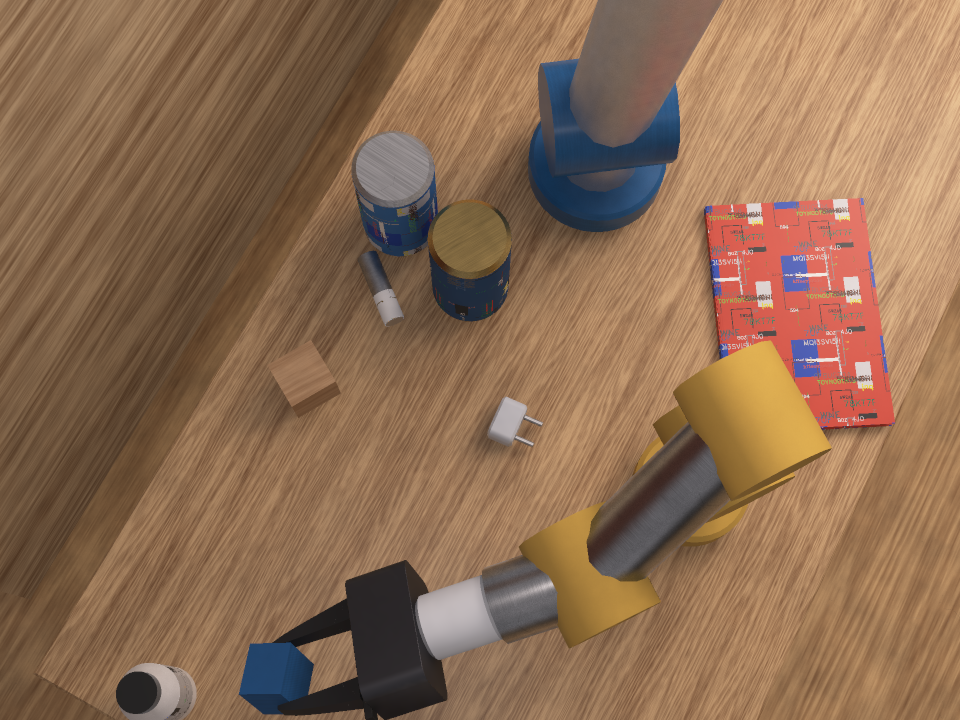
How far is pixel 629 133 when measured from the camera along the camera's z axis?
3.259 ft

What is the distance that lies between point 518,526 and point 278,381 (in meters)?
0.231

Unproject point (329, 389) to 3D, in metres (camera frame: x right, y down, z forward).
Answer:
(-0.125, 0.024, 1.086)

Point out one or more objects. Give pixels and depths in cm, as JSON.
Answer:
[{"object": "block", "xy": [275, 676], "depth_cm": 92.6}, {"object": "bottle", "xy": [156, 693], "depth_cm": 95.0}]

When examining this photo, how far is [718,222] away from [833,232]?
0.100 metres

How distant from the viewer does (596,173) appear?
1091mm

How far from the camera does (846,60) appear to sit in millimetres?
1199

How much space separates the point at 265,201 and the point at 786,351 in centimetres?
99.3

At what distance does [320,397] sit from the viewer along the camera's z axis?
109.2 cm

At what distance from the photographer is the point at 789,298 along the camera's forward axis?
1.128m

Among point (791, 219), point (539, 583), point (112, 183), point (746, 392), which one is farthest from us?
point (112, 183)

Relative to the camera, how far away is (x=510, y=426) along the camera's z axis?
108.7 centimetres

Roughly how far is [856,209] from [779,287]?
4.01 inches

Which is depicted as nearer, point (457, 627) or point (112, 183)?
point (457, 627)

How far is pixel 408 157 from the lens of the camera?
1040mm

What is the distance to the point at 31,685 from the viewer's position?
1.753 metres

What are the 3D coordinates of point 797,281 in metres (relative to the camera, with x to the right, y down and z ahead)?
(0.274, -0.068, 1.132)

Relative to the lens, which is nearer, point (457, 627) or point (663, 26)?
point (663, 26)
